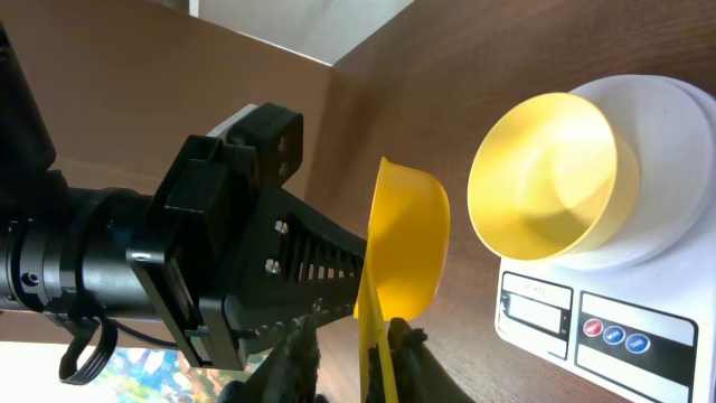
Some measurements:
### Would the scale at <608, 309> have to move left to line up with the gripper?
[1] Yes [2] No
1

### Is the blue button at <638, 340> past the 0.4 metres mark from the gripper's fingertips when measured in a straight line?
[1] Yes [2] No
2

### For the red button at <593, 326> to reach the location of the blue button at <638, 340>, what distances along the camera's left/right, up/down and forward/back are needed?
Right by 0.011 metres / down by 0.000 metres / back by 0.026 metres.

